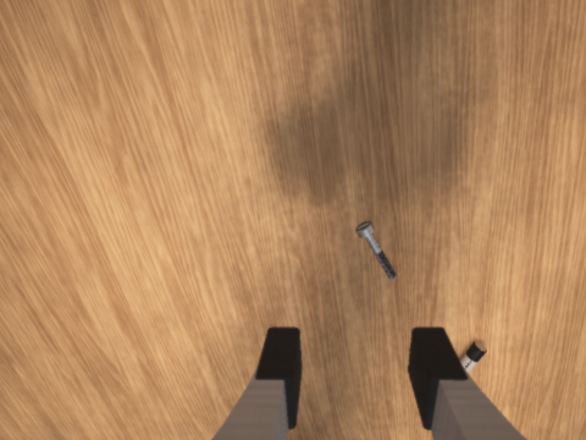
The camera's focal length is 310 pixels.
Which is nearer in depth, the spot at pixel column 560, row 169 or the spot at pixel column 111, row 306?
the spot at pixel column 560, row 169

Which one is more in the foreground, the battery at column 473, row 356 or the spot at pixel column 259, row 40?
the spot at pixel column 259, row 40

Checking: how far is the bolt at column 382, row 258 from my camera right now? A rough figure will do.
20 cm

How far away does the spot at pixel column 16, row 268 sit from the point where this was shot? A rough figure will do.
24 cm

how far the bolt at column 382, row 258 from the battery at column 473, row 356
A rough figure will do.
11 cm

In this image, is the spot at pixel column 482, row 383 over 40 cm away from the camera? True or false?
false

